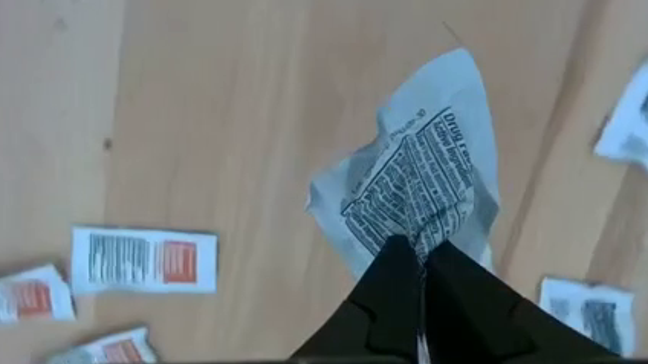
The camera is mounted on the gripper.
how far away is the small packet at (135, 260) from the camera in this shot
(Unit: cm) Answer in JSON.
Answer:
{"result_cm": 22.4}
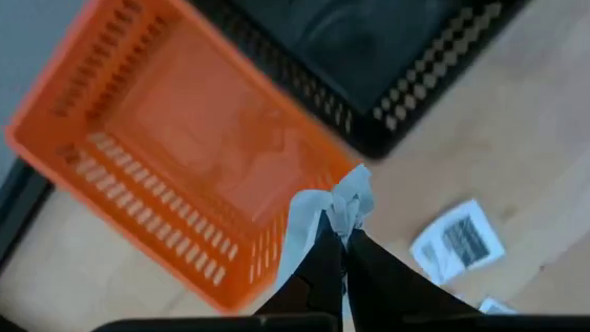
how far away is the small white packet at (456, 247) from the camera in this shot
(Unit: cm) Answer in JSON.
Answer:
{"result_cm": 23.5}
